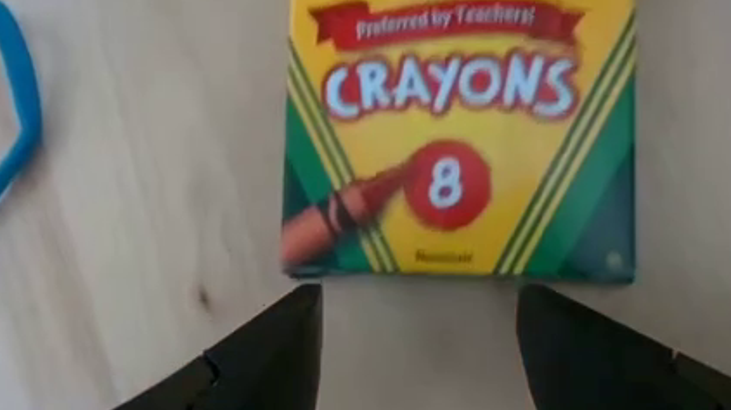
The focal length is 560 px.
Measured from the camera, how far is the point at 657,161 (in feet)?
0.373

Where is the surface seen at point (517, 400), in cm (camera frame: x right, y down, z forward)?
(3.2, 4.1, 11.6)

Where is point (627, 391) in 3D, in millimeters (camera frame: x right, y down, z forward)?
(33, 23, 69)

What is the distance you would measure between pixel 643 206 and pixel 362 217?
0.188 ft

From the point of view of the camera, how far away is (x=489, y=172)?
11.0cm

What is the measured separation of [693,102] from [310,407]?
0.096 metres

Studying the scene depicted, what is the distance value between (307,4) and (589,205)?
7.2cm

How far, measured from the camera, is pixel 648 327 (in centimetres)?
11.2

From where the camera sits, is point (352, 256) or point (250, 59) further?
point (250, 59)

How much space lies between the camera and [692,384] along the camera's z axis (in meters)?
0.066

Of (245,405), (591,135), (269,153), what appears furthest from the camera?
(269,153)

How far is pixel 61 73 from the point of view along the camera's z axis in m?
0.147

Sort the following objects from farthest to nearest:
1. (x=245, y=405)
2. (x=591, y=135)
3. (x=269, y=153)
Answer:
(x=269, y=153) > (x=591, y=135) > (x=245, y=405)

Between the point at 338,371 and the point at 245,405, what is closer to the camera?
the point at 245,405

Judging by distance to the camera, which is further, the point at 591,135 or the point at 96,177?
the point at 96,177

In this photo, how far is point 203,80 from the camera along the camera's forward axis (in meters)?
0.137

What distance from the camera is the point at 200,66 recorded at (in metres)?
0.138

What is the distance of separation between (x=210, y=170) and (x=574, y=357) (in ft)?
0.300

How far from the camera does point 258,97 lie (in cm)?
13.4

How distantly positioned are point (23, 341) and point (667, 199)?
15.6 centimetres

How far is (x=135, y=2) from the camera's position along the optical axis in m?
0.143

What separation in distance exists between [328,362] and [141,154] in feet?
0.225

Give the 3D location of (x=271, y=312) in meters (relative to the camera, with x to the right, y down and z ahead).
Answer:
(-0.015, 0.017, 0.090)
